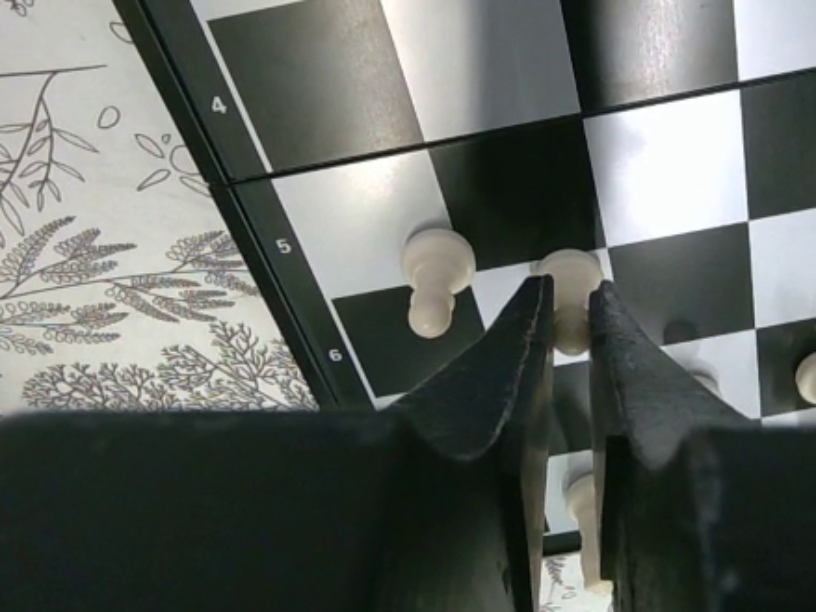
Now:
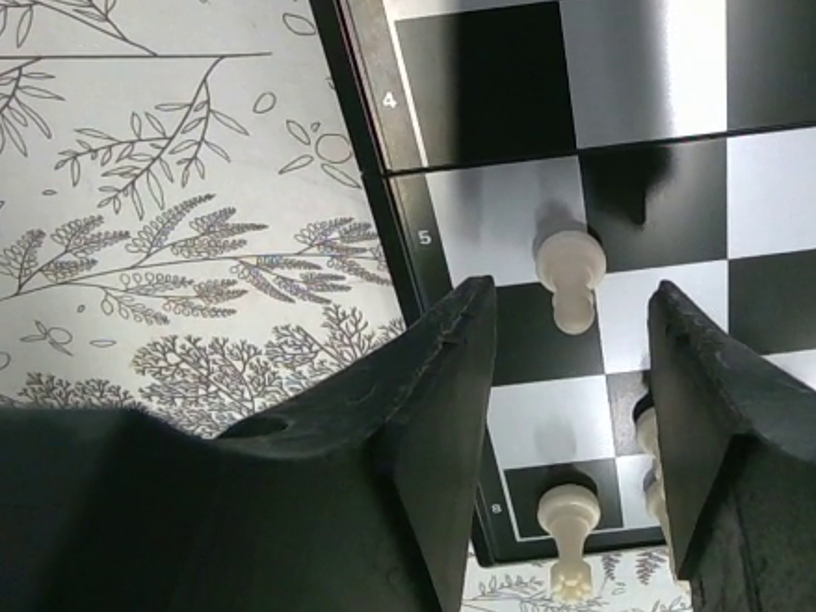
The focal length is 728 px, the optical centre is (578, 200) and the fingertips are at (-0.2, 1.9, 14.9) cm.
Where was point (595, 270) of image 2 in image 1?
[463, 269]
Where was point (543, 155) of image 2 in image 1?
[393, 150]
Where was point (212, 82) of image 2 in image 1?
[50, 100]
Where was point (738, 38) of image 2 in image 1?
[574, 12]
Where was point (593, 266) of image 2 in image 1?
[460, 265]
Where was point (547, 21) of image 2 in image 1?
[369, 8]
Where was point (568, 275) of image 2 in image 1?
[430, 276]
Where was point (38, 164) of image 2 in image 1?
out of view
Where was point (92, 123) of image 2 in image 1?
out of view
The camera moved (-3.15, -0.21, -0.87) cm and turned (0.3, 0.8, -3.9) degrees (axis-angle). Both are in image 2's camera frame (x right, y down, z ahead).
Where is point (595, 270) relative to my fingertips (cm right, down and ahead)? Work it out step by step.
In image 1: (463, 269)
Lens distortion: small
Without the rotation = (463, 269) rotated by (-0.3, -0.8, 3.9) degrees = (448, 265)
Disparity in x = 448 - 595 = -147 px
Pixels from centre = 448 - 578 = -130 px
Depth = (focal length × move right - pixels from centre × move ahead) / disparity = (728 × (-3.15) - (-130) × (-0.87)) / (-147) = (-2293.2 - 113.1) / (-147) = -2406.3 / (-147) = 16.4 cm
Right of the camera = (x - centre x) × depth / focal length = (595 - 578) × 16.4 / 728 = 0.4 cm
Down from the camera = (y - centre y) × depth / focal length = (270 - 200) × 16.4 / 728 = 1.6 cm
Offset = (right, down, depth) - fingertips = (0.4, 1.6, 16.4) - (-0.2, 1.9, 14.9) = (0.6, -0.3, 1.5) cm
Between the fingers? maybe
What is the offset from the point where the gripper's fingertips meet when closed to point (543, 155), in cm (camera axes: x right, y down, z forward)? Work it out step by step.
In image 1: (393, 150)
Lens distortion: small
Without the rotation = (393, 150) rotated by (-0.3, -0.8, 3.9) degrees = (386, 141)
Disparity in x = 386 - 543 = -157 px
Pixels from centre = 386 - 578 = -192 px
Depth = (focal length × move right - pixels from centre × move ahead) / disparity = (728 × (-3.15) - (-192) × (-0.87)) / (-157) = (-2293.2 - 167.04) / (-157) = -2460.24 / (-157) = 15.7 cm
Right of the camera = (x - centre x) × depth / focal length = (543 - 578) × 15.7 / 728 = -0.8 cm
Down from the camera = (y - centre y) × depth / focal length = (155 - 200) × 15.7 / 728 = -1.0 cm
Offset = (right, down, depth) - fingertips = (-0.8, -1.0, 15.7) - (-0.2, 1.9, 14.9) = (-0.6, -2.9, 0.8) cm
Between the fingers? no
